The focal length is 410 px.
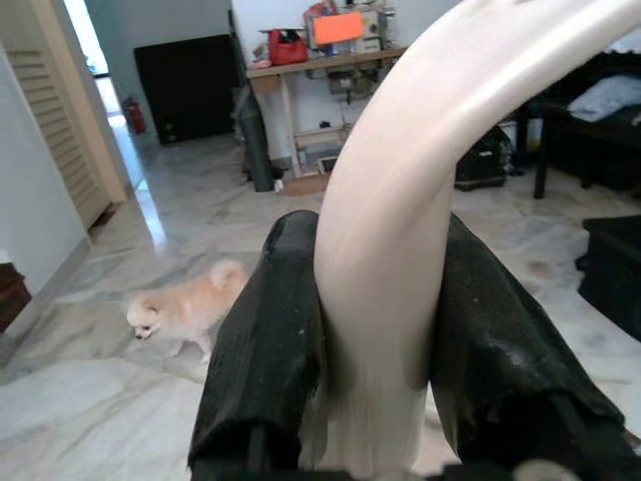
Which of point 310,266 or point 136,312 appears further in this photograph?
point 136,312

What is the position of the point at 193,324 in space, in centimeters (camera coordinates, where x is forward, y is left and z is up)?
(109.3, 34.0, -24.2)

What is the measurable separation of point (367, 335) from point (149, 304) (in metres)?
1.062

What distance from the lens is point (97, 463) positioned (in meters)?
0.944

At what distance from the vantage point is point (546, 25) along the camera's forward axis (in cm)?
6.3

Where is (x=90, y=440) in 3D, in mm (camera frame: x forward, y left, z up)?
(998, 566, -510)

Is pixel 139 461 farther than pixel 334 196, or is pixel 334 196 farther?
pixel 139 461

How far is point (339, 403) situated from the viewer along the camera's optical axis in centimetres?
7.2

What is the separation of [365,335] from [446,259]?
20mm

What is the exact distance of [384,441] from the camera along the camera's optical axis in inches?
3.13

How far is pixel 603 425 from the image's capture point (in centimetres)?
6.2

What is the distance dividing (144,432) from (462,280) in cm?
114.5

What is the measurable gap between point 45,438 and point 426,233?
129.9 cm

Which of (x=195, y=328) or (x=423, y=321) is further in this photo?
(x=195, y=328)

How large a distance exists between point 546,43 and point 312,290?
0.175 ft

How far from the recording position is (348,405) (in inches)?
2.83

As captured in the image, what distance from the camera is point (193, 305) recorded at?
1.081 meters

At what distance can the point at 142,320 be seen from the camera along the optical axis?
3.277 feet

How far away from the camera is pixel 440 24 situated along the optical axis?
7.3 centimetres

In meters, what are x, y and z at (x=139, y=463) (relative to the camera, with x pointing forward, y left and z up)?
(0.932, 0.415, -0.530)

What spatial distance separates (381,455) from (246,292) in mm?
45
